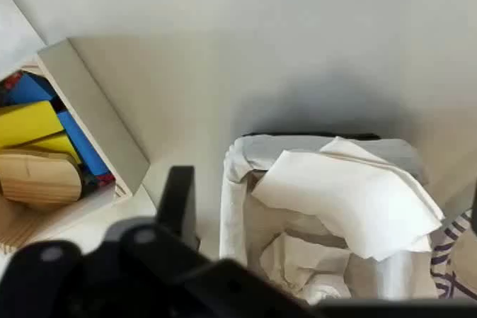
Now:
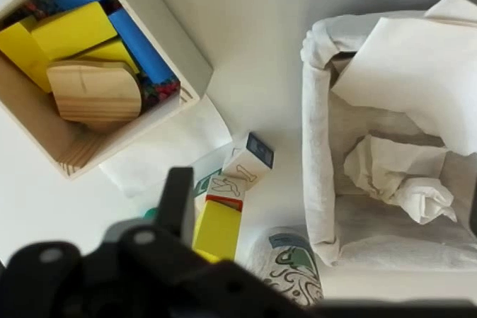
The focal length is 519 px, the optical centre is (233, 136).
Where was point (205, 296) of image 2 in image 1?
on the gripper
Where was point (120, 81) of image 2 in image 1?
[62, 170]
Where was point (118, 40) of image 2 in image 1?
[64, 134]
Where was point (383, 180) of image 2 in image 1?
[294, 275]
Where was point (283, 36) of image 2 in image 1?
[213, 140]
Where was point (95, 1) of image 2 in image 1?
[46, 100]
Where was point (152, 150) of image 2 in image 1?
[89, 231]
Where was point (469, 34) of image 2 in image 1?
[357, 167]
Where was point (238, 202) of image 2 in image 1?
hidden
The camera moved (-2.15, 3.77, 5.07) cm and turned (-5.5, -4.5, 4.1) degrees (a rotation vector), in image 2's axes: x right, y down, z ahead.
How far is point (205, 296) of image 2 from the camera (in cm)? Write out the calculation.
Match in image 1: it moves with the camera, so can't triangulate
Estimated depth ≈ 8.8 cm
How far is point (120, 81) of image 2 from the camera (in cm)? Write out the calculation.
Match in image 1: (62, 170)
Lens distortion: small
Without the rotation = (62, 170) rotated by (5.5, 4.5, -4.1) degrees = (108, 130)
Parallax in y = 130 - 81 = 49 px
Pixels from centre = 130 - 136 = -6 px
Depth = (focal length * move down - pixels from centre * move ahead) / parallax = (519 * 3.77 - (-6) * 5.07) / 49 = (1956.63 - (-30.42)) / 49 = 1987.05 / 49 = 40.6 cm
